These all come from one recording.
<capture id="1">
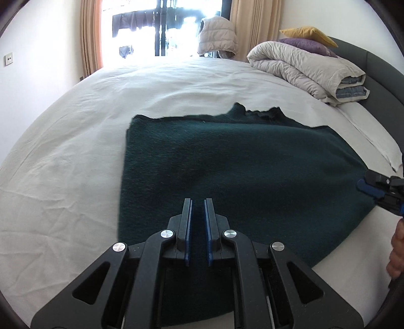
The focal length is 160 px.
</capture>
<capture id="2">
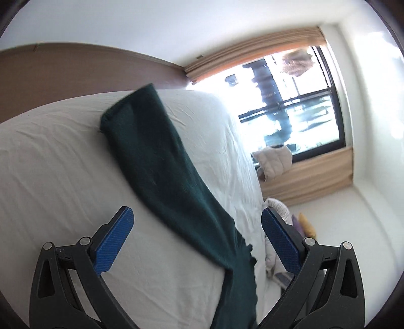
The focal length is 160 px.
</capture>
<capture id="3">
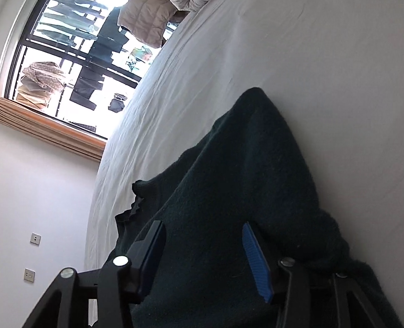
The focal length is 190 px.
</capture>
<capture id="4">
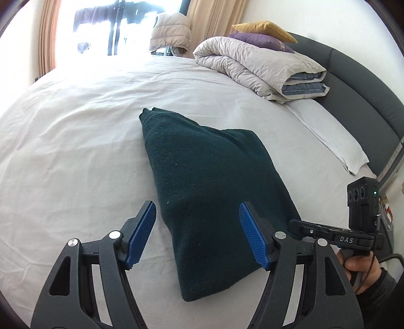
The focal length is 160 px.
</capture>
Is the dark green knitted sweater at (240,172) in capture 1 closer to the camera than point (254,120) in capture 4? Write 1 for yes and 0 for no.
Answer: 1
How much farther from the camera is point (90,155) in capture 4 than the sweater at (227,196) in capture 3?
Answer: 10.0 centimetres
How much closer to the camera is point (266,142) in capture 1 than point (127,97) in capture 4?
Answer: 19.6 centimetres
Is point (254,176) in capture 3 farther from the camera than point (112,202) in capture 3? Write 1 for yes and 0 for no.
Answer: 0
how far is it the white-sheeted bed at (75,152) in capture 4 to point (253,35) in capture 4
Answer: 127.3 centimetres
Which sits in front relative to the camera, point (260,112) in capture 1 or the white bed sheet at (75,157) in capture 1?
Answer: the white bed sheet at (75,157) in capture 1
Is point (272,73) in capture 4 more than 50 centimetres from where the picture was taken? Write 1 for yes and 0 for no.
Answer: 1
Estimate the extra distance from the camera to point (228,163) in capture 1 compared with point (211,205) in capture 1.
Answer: 7.3 centimetres
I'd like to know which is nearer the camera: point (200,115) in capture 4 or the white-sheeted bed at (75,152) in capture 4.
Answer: the white-sheeted bed at (75,152) in capture 4
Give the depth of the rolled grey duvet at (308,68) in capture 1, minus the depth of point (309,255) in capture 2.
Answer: 61.6 centimetres
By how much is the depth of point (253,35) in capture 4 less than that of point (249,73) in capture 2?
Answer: 213.9 centimetres
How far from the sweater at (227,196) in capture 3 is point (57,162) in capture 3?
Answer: 236.7 centimetres
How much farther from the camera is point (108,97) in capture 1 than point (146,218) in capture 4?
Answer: 25.5 centimetres
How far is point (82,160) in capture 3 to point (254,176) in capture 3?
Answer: 248.7 centimetres
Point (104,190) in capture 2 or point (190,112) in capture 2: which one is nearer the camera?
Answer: point (104,190) in capture 2
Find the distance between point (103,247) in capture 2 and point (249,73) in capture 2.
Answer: 372.8 centimetres
